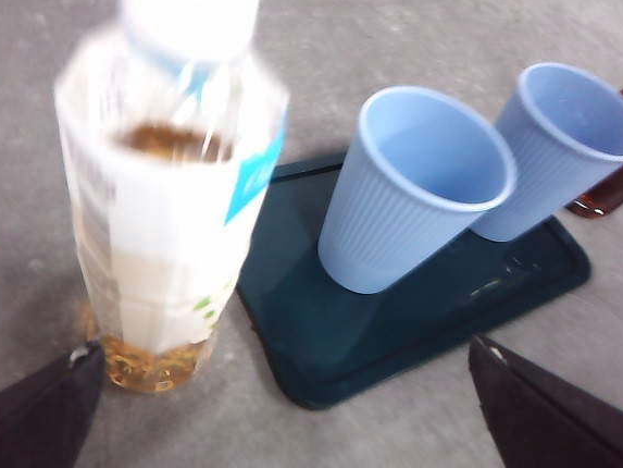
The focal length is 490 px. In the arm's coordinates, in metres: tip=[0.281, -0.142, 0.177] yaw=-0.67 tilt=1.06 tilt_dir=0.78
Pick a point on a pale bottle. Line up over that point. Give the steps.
Pale bottle: at (167, 189)
Going straight down, the gripper lands: below the image
Offset right in the image ≈ -0.037 m
Offset up in the image ≈ 0.035 m
Image right, in the arm's axes = (cos(yaw), sin(yaw)) = (cos(-0.67), sin(-0.67)) = (0.784, -0.621)
Image up, in the arm's axes = (-sin(yaw), cos(yaw)) = (0.621, 0.784)
Move = offset right × image right + offset up × image up = -0.037 × (0.784, -0.621) + 0.035 × (0.621, 0.784) = (-0.007, 0.050) m
New position = tip + move = (0.281, -0.142) + (-0.007, 0.050) = (0.274, -0.092) m
Distance to move = √((-0.007)² + 0.050²) = 0.050 m
Lined up before the move (within 0.02 m)? 0.050 ≥ 0.02, so no
